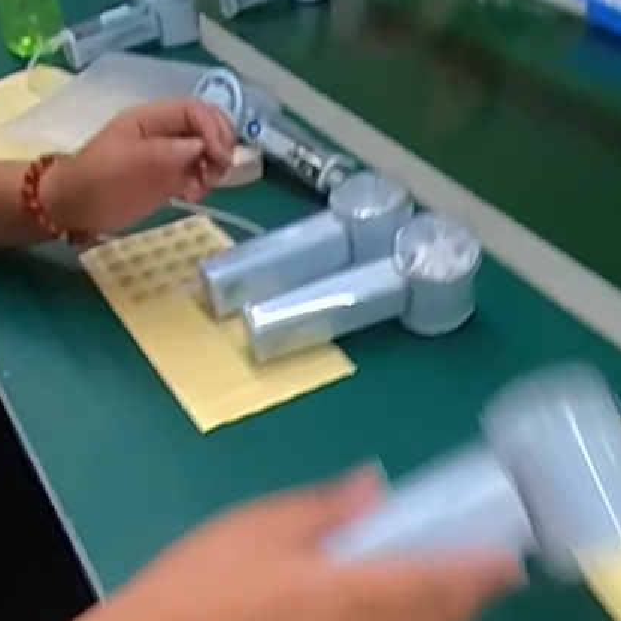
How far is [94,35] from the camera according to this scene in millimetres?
958

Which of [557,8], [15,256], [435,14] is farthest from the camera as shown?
[435,14]

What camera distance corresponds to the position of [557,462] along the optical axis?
1.190 ft

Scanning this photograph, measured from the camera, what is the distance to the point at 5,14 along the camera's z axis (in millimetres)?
996

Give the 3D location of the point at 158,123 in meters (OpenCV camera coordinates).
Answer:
(-0.092, -0.114, 0.563)

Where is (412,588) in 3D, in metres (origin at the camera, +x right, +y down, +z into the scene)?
(0.039, 0.106, 0.342)

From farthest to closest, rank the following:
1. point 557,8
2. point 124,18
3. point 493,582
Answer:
point 557,8 > point 124,18 > point 493,582

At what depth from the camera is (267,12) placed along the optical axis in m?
1.131

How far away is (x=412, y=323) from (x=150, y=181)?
19.0 centimetres

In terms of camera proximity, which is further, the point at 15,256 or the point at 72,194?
the point at 15,256

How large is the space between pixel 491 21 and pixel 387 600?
1243 millimetres

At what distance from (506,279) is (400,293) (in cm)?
6.9

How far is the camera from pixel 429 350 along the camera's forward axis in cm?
59.7

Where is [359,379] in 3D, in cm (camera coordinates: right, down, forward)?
(3.3, 4.7, 60.6)

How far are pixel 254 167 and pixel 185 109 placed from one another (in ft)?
0.681

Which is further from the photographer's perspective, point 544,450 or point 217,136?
point 217,136

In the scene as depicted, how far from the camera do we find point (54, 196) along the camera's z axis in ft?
1.919

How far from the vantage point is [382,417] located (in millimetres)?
619

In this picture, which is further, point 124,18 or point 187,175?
point 124,18

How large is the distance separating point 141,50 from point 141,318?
48.5 cm

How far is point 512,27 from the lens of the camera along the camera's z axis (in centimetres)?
141.8

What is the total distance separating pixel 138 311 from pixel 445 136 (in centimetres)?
151.7

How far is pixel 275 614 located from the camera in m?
0.329
